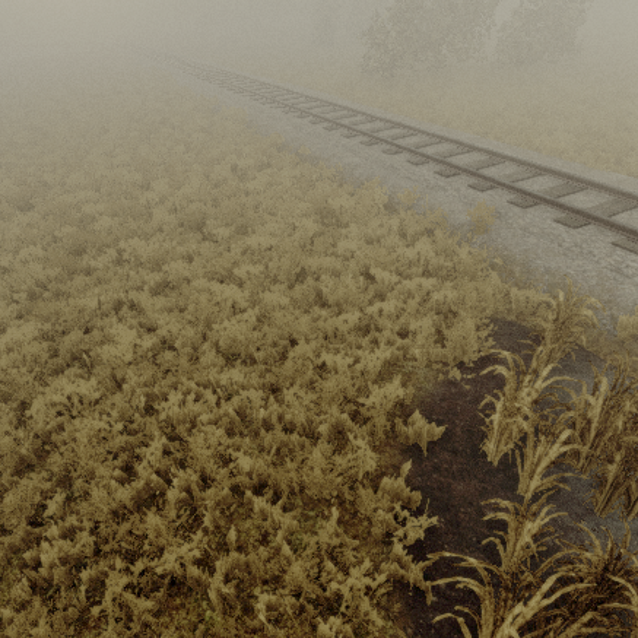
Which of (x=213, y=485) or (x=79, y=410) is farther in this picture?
(x=79, y=410)

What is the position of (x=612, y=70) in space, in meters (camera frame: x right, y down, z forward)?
(14.51, -12.47, 23.73)

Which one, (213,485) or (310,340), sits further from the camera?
(310,340)

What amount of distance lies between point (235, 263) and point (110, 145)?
456 inches

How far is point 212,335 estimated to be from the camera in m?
7.89

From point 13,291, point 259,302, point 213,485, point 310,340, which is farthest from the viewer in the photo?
point 13,291

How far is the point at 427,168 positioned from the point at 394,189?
1.36 meters

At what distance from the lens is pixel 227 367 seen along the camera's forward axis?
727 centimetres

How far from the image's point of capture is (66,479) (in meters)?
6.02

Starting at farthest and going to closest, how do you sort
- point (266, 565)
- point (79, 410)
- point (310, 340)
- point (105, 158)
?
point (105, 158)
point (310, 340)
point (79, 410)
point (266, 565)

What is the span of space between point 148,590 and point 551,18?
2926cm

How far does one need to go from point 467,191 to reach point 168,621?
410 inches

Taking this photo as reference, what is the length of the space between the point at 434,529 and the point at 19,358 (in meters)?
6.60

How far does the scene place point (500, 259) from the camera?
932 centimetres

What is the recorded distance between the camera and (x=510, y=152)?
14143mm

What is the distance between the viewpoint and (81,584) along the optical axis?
16.4ft

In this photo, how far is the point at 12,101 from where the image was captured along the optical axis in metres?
27.0

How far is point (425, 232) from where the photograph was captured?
1064cm

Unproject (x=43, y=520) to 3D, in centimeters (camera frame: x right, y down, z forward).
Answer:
(-335, 241, 557)

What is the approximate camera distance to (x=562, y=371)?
7.50 m

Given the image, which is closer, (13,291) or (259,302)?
(259,302)
